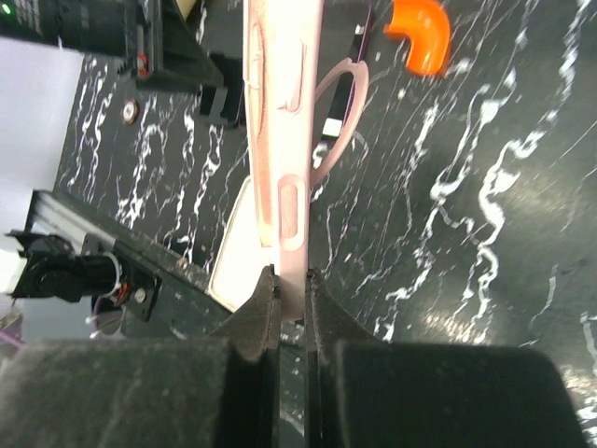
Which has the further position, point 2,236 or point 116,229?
point 116,229

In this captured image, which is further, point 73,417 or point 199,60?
point 199,60

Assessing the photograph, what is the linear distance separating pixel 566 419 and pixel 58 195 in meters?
0.811

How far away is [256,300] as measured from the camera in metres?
0.106

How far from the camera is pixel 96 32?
34.3 centimetres

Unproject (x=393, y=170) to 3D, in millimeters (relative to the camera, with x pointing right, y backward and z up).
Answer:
(90, -348, 55)

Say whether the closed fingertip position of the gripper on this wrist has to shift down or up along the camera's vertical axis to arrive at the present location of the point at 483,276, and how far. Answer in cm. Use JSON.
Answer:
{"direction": "down", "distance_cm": 2.1}

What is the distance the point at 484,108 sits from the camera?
12.18 inches

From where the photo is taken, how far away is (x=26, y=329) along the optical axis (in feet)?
2.333

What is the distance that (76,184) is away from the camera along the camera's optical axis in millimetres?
641

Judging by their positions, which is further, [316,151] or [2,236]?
[2,236]

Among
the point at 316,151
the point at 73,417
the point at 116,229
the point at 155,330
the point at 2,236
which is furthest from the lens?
the point at 116,229

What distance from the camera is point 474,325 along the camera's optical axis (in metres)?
0.306

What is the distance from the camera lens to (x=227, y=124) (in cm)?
45.5

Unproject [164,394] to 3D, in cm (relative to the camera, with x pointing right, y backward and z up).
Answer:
(-1.2, -3.2, -1.5)

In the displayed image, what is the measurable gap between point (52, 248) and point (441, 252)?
1.511 feet

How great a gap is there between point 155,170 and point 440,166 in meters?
0.394

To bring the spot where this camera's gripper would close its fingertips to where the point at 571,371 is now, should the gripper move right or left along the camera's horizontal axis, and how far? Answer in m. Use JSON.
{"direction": "right", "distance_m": 0.026}

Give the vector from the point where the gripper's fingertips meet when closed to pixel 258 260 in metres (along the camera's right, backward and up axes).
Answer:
(-0.043, -0.256, -0.017)

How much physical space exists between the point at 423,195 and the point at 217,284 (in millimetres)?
251

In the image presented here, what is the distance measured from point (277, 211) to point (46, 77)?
0.752 m

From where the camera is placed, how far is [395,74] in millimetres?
352

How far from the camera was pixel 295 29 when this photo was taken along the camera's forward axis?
9.3cm

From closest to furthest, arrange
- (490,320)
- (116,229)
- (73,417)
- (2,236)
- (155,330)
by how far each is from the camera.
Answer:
(73,417) < (490,320) < (2,236) < (155,330) < (116,229)

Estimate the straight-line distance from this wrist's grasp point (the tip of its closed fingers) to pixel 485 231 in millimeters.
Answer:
223

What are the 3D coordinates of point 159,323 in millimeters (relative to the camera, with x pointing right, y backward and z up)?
(-195, -510, -134)

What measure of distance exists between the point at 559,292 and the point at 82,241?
67.4 cm
